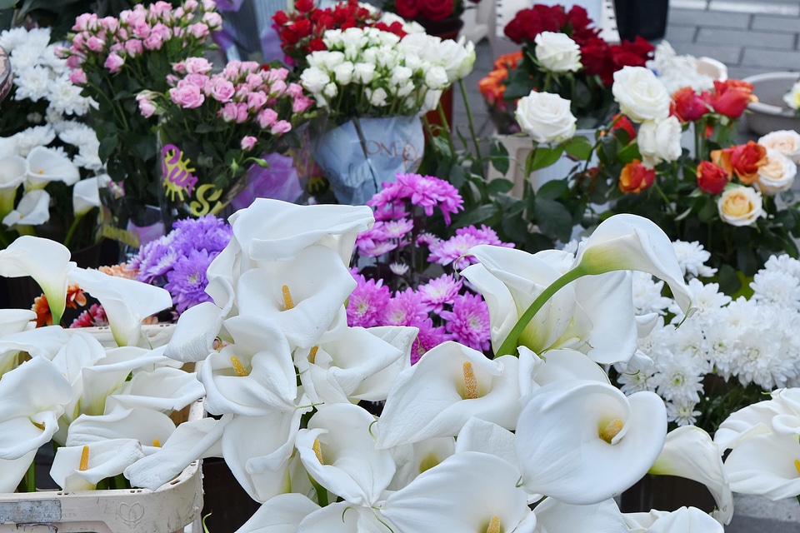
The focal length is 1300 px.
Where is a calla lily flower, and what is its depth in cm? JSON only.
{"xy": [587, 440], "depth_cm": 103.2}
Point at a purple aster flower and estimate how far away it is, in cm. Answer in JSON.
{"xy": [189, 279], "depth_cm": 157.1}
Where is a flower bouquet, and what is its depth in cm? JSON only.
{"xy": [218, 129], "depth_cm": 181.1}
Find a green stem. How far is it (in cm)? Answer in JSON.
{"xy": [471, 124], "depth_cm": 223.4}
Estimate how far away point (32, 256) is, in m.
1.295
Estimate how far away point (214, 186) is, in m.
1.854
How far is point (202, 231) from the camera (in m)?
1.617
